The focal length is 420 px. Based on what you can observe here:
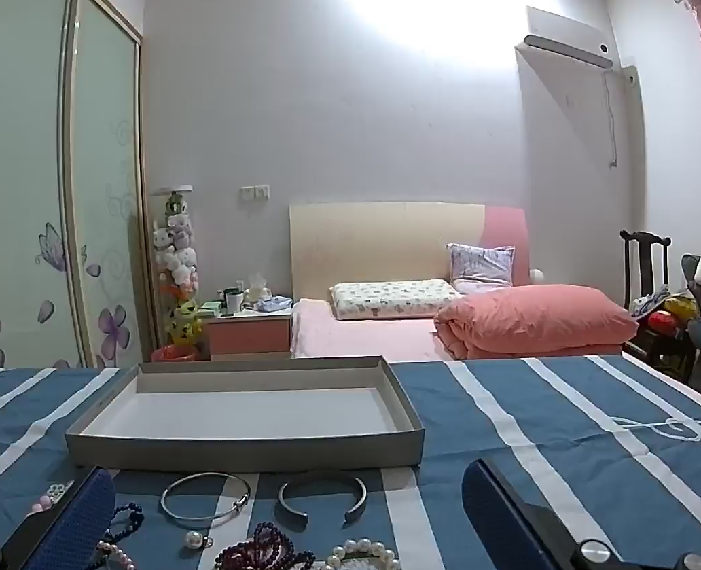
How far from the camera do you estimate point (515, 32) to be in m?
2.419

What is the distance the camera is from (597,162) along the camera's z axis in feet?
8.568

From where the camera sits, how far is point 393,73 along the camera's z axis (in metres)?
2.389

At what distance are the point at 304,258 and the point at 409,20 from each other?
1745mm

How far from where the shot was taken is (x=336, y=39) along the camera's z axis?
7.615 feet

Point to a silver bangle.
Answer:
[207, 496]

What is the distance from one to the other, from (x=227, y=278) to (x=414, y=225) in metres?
1.149

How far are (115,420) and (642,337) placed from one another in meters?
2.454

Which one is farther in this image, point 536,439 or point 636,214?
point 636,214

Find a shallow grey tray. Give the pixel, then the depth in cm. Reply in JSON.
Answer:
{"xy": [246, 450], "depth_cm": 31.5}

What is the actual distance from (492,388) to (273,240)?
2.078 m

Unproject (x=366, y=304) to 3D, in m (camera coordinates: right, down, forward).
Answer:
(0.078, 0.091, 2.048)

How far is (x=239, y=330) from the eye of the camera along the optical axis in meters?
2.136

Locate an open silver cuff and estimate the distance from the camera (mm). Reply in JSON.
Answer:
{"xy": [322, 496], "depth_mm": 294}

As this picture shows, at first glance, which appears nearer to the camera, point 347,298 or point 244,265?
point 347,298

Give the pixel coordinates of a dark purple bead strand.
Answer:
[262, 557]

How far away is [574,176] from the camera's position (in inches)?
102.38

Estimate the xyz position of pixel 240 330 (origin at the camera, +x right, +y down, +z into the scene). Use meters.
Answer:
(-0.576, 0.234, 2.136)

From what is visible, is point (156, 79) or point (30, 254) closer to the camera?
point (30, 254)

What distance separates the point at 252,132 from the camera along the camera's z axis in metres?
2.348

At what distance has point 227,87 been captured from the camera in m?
2.291
